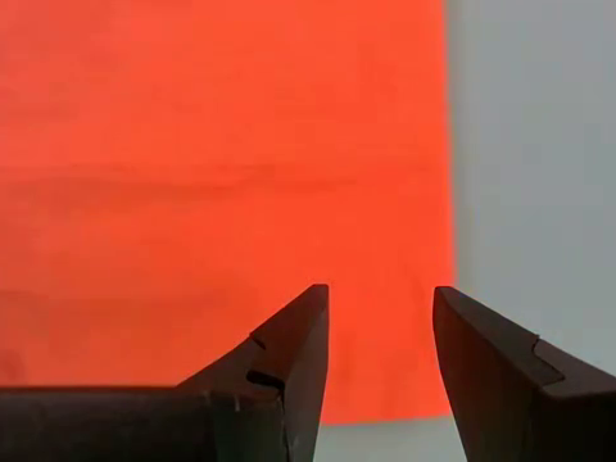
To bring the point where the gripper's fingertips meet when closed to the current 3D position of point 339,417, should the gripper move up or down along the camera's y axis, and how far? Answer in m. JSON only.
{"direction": "down", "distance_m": 0.068}

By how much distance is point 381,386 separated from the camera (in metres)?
0.194

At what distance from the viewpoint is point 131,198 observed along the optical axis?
0.187 metres

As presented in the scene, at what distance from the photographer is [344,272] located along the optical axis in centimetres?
19.3

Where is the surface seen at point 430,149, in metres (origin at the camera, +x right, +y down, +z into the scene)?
(0.059, -0.039, 0.195)

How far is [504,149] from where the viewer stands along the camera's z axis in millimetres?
199

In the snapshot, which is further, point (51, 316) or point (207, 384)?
point (51, 316)

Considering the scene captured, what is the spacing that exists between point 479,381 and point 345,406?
0.131 meters

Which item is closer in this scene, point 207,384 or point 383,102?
point 207,384

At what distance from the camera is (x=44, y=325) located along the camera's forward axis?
184 millimetres

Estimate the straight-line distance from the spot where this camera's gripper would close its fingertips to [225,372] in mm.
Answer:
55

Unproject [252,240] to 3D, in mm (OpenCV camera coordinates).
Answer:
(-25, 4, 190)

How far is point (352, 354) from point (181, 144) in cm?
12.3

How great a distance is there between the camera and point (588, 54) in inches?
7.96

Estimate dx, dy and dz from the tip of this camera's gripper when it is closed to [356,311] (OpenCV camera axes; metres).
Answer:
(0.003, 0.019, 0.085)

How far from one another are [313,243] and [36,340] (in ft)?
0.410

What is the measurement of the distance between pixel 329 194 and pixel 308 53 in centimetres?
6.6

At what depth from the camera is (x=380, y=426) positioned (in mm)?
194

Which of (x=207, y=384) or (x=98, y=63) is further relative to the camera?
(x=98, y=63)

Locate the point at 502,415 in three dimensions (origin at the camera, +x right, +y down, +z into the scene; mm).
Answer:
(32, 30, 65)

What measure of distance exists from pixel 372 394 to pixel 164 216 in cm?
12.6

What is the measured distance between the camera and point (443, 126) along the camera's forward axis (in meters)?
0.196

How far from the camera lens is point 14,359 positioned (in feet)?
0.601

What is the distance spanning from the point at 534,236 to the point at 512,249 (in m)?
0.014

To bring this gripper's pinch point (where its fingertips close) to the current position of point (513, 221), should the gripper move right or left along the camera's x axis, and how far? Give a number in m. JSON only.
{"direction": "right", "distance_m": 0.084}
